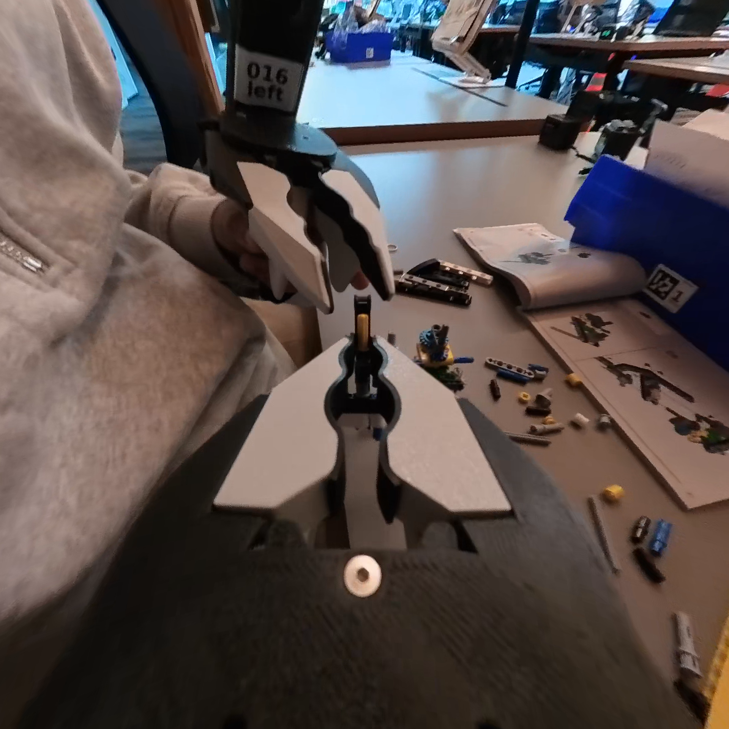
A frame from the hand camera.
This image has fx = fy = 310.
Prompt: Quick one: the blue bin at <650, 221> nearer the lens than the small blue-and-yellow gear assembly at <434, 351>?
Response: No

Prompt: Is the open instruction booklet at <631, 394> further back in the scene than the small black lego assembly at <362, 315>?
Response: Yes

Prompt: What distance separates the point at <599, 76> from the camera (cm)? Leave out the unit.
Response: 257.4

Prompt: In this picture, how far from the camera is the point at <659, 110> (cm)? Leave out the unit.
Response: 55.6

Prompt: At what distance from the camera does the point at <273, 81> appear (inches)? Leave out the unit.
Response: 7.3

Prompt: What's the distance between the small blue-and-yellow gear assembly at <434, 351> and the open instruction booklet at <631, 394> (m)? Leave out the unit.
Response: 0.168

